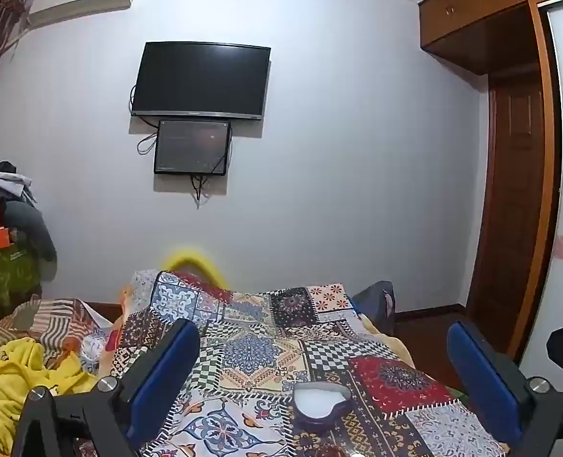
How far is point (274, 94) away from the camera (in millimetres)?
1390

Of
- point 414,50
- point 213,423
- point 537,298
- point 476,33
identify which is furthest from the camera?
point 414,50

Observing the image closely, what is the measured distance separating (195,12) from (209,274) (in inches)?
55.67

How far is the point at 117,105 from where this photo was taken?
49.04 inches

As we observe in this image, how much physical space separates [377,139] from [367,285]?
85.7 cm

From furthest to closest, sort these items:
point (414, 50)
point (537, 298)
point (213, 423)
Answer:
point (414, 50), point (537, 298), point (213, 423)

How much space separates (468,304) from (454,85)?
1662 millimetres

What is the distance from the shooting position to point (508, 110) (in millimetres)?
1520

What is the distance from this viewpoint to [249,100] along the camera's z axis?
1300mm

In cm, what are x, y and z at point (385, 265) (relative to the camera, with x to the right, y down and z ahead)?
(62.0, 22.2, 168.8)

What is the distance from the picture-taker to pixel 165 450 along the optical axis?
0.26 meters

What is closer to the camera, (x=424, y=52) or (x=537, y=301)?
(x=537, y=301)

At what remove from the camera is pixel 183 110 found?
1.25 meters

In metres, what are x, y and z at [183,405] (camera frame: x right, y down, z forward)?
(-0.160, 0.265, 0.375)

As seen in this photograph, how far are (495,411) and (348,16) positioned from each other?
1872 mm

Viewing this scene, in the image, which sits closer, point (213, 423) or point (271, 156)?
point (213, 423)

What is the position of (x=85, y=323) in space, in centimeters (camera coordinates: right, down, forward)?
(-64.8, 29.3, 77.1)

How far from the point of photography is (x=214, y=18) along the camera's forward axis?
1250mm

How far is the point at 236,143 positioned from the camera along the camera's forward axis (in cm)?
140.2

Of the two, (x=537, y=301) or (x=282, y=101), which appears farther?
(x=282, y=101)

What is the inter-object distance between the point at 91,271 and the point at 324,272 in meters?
1.31

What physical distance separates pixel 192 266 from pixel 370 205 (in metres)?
1.02

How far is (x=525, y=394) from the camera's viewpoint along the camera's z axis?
53 millimetres
